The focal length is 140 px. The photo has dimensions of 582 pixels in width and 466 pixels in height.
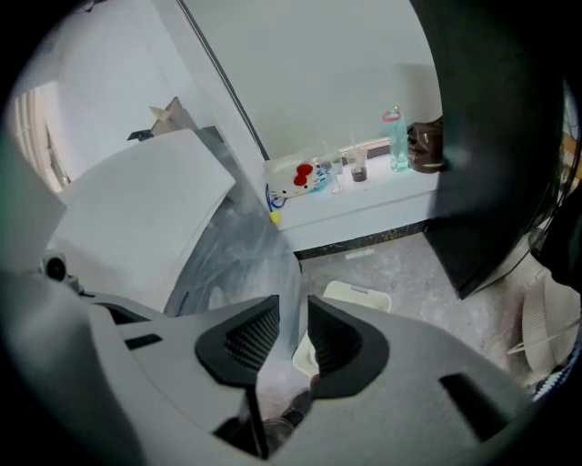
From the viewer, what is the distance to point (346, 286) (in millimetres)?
516

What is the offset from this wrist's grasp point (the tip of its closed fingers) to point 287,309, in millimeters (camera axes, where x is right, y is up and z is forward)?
(-13, -286, 425)

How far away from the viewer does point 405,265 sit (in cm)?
57.2

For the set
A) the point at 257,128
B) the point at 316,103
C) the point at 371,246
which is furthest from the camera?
the point at 371,246

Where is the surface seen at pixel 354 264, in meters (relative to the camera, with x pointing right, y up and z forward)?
(0.338, -0.191, 0.704)

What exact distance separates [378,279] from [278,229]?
1.815 feet

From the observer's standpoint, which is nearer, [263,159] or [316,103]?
[316,103]

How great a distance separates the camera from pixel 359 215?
0.600 metres

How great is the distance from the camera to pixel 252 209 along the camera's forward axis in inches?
18.81

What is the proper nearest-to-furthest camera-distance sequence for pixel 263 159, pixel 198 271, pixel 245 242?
pixel 198 271 < pixel 245 242 < pixel 263 159

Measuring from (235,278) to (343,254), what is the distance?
0.633 m

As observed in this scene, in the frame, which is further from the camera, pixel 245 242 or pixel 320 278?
pixel 320 278

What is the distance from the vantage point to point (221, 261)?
0.978 feet

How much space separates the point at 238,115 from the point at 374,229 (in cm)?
87.7

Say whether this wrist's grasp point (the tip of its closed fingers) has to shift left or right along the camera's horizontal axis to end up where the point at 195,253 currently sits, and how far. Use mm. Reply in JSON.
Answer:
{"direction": "left", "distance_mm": 188}

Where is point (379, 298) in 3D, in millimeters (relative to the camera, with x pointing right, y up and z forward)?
(331, -264, 439)

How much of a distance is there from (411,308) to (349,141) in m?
0.815

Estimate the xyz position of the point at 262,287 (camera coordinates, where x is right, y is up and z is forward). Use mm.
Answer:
(-97, -185, 417)

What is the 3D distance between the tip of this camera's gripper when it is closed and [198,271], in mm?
223

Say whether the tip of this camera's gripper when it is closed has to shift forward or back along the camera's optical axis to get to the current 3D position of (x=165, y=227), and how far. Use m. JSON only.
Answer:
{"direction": "forward", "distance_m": 0.082}

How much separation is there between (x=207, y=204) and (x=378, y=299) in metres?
0.636

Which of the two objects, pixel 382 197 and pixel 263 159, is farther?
pixel 263 159

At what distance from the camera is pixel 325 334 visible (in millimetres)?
80

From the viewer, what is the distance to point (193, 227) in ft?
0.779

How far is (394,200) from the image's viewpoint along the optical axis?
52.9cm

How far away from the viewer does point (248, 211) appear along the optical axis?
452 millimetres

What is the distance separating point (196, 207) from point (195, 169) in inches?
3.76
